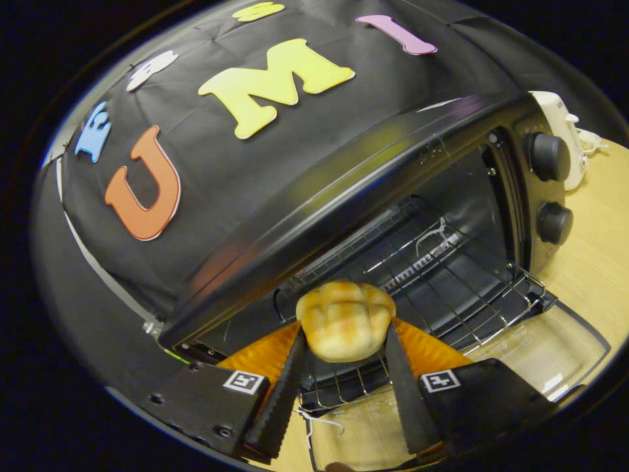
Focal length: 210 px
What distance is point (290, 168) from the camera at? -> 44.9 cm
is point (168, 304) nearer to camera compared to point (488, 356)
Reply YES or NO. -> NO
Do you think point (208, 256) or point (297, 345) is closer to the camera? -> Point (297, 345)
Farther one, point (296, 231) or point (181, 150)? -> Point (181, 150)
